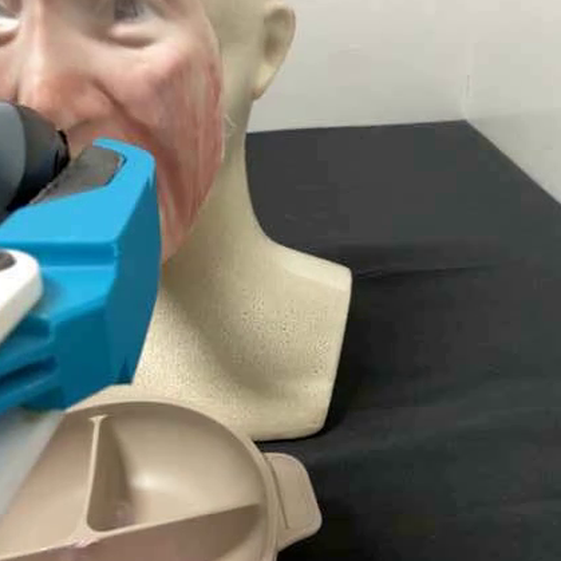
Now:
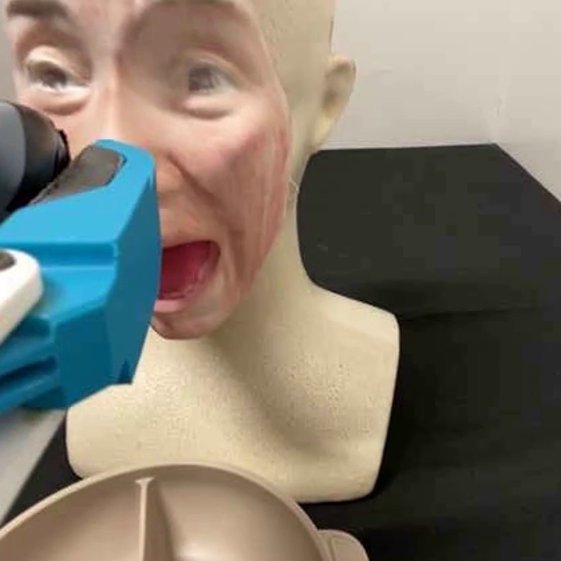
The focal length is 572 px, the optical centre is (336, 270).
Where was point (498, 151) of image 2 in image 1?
[468, 127]
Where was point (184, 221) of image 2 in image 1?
hidden
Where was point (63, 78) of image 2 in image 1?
out of view
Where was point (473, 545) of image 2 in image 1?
[414, 472]
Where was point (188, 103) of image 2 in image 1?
[113, 32]
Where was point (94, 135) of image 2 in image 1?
[23, 65]
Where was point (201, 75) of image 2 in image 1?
[126, 4]
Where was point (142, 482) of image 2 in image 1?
[95, 419]
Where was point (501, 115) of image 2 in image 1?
[470, 92]
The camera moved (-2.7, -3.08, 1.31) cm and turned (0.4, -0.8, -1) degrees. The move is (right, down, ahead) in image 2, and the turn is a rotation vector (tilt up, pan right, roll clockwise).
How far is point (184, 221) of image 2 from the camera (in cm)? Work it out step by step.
Same point in image 1: hidden, so can't triangulate
Estimated depth ≈ 23.2 cm
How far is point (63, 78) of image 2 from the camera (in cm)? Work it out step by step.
Same point in image 1: out of view, so can't triangulate
Estimated depth ≈ 22.0 cm
